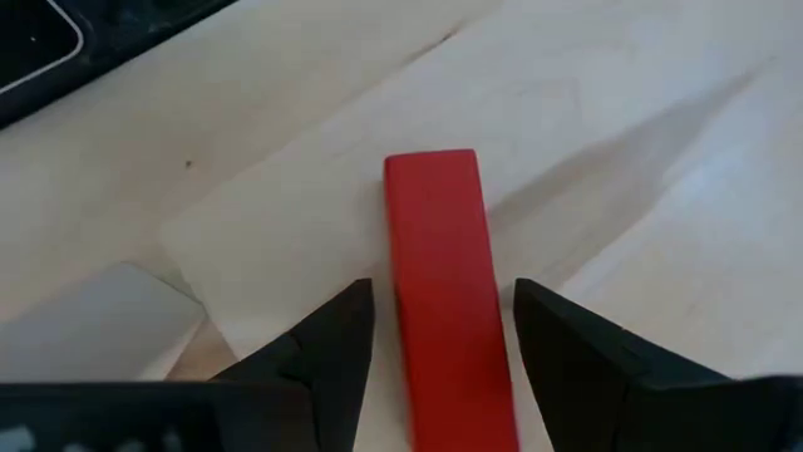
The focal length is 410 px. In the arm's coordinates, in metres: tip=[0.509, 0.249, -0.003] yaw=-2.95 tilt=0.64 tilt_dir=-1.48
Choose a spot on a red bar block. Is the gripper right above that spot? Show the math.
Red bar block: pixel (447, 313)
Where the gripper would land: (448, 297)
Gap right in the image ~ -0.003 m
Gap up in the image ~ -0.006 m
Image right, in the arm's axes = (cos(yaw), sin(yaw)) = (cos(-2.95), sin(-2.95)) = (-0.982, -0.190)
Image up, in the arm's axes = (-sin(yaw), cos(yaw)) = (0.190, -0.982)
Move = gap right * image right + gap up * image up = -0.003 * (-0.982, -0.190) + (-0.006) * (0.190, -0.982) = (0.002, 0.006) m
Goal = tip + move = (0.509, 0.249) + (0.002, 0.006) = (0.511, 0.255) m
Distance to move = sqrt(0.002**2 + 0.006**2) = 0.006 m
Lined up (within 0.02 m)? 0.006 < 0.02, so yes
